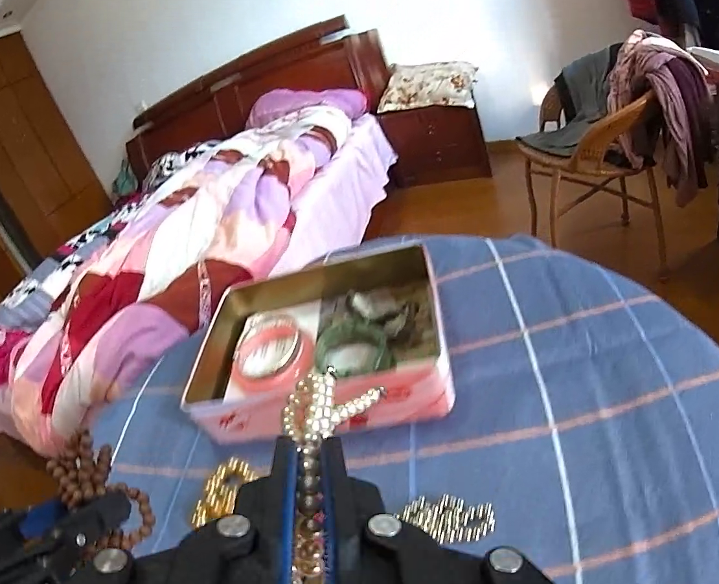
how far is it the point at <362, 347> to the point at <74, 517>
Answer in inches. Approx. 10 in
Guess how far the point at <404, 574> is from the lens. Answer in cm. Approx. 6 cm
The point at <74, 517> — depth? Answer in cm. Approx. 13 cm
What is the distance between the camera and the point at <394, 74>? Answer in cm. Approx. 197 cm
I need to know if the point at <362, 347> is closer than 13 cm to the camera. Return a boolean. False
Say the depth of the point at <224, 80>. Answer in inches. Approx. 88 in
